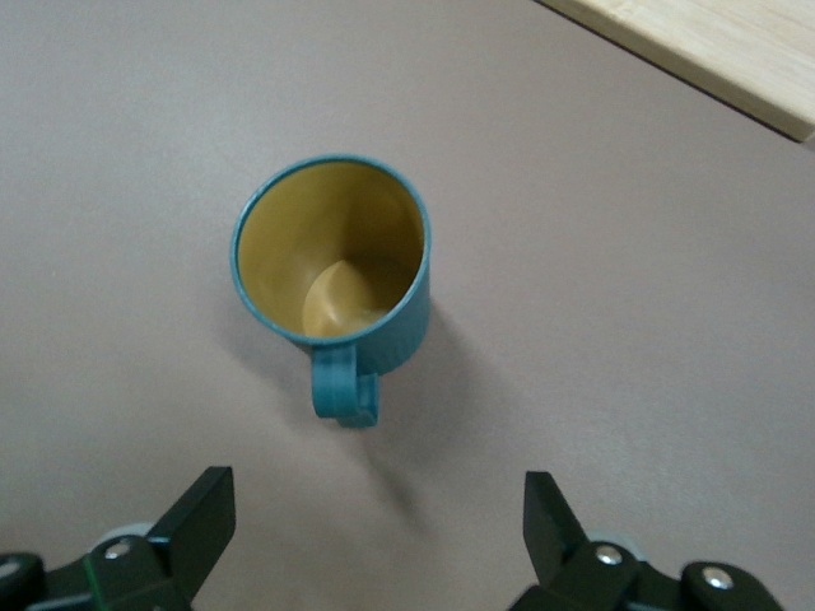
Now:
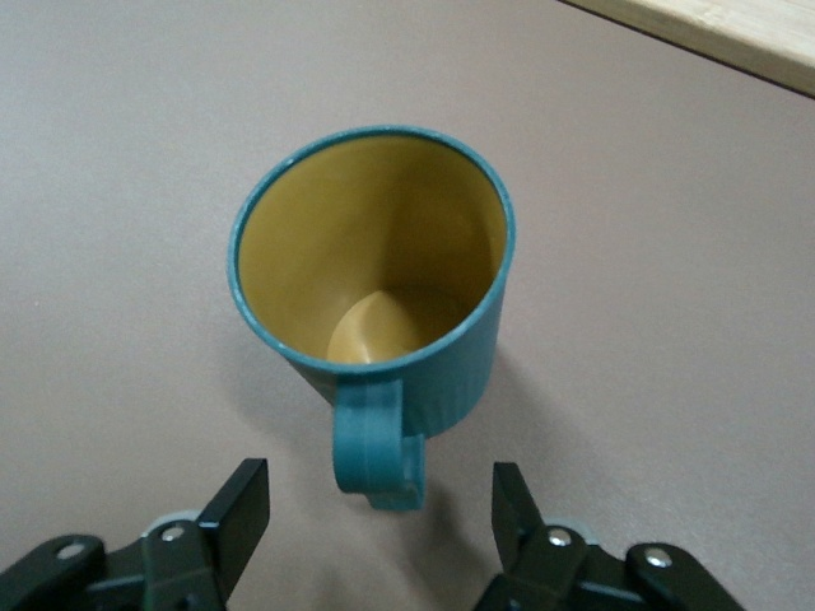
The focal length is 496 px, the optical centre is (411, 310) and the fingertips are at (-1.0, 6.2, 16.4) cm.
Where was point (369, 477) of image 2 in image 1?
[336, 411]
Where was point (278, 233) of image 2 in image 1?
[263, 235]
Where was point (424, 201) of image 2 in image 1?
[371, 201]
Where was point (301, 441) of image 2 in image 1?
[286, 379]
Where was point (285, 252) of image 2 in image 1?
[268, 246]
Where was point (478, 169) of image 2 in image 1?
[404, 190]
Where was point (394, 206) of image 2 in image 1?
[348, 204]
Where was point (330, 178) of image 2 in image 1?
[299, 191]
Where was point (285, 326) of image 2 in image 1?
[274, 306]
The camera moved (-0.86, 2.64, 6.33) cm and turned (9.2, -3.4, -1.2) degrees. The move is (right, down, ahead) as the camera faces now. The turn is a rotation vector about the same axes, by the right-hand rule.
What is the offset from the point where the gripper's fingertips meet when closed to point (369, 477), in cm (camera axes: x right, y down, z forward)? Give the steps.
In image 1: (336, 411)
Lens distortion: small, but the shift is too small to rely on once the turn is undone
Estimated depth: about 12.5 cm
Right of the camera = (x - centre x) * depth / focal length = (369 - 411) * 12.5 / 496 = -1.1 cm
Down from the camera = (y - centre y) * depth / focal length = (477 - 310) * 12.5 / 496 = 4.2 cm
Offset = (right, down, depth) - fingertips = (-1.1, 4.2, 12.5) - (-1.0, 6.2, 16.4) = (-0.1, -2.0, -3.9) cm
Between the fingers? no
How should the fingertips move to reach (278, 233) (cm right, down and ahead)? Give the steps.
In image 1: (263, 235)
Lens distortion: small
Corrected for the turn = (263, 235) rotated by (-9.2, 3.4, 1.2) degrees = (297, 313)
Disparity in y = 313 - 233 = 80 px
Pixels from centre = 313 - 310 = 3 px
Depth = (focal length * move down - pixels from centre * move ahead) / disparity = (496 * 2.64 - 3 * 6.33) / 80 = (1309.44 - 18.99) / 80 = 1290.45 / 80 = 16.1 cm
Right of the camera = (x - centre x) * depth / focal length = (278 - 411) * 16.1 / 496 = -4.3 cm
Down from the camera = (y - centre y) * depth / focal length = (233 - 310) * 16.1 / 496 = -2.5 cm
Offset = (right, down, depth) - fingertips = (-4.3, -2.5, 16.1) - (-1.0, 6.2, 16.4) = (-3.3, -8.7, -0.3) cm
Between the fingers? no
